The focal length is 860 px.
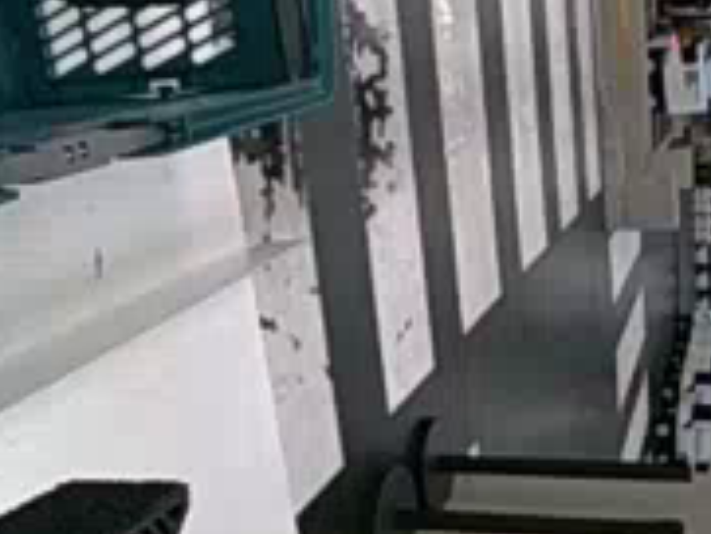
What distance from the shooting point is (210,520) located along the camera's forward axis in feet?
1.86

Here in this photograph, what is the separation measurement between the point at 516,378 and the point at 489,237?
811mm

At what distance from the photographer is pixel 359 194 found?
8.181ft

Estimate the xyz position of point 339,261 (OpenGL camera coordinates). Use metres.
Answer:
(-0.032, 0.018, -2.392)

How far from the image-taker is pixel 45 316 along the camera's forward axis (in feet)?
1.49

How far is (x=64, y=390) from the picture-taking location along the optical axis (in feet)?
1.51

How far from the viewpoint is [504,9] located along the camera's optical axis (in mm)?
3902

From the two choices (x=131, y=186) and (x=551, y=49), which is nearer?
(x=131, y=186)

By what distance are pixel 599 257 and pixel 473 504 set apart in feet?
11.13

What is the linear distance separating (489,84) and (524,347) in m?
1.32

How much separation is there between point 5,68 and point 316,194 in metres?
1.84

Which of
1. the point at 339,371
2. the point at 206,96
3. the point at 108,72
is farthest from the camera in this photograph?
the point at 339,371

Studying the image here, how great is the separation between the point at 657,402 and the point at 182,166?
31.836ft

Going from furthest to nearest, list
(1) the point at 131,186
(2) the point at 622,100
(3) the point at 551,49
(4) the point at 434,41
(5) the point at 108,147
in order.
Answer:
(2) the point at 622,100 → (3) the point at 551,49 → (4) the point at 434,41 → (1) the point at 131,186 → (5) the point at 108,147

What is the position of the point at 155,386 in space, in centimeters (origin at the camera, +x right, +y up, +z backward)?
(-11.1, -6.9, -51.9)

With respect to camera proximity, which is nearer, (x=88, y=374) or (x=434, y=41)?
(x=88, y=374)

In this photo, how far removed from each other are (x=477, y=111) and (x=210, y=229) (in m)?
3.03

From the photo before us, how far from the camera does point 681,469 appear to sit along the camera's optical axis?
2.63 metres

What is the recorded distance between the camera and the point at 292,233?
2.16 m

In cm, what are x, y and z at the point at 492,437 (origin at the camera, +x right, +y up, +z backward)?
(60.3, -74.0, -366.9)

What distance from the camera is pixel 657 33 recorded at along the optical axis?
27.949 feet

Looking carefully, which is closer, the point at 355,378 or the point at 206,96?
the point at 206,96

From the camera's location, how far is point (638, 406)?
800.3 cm
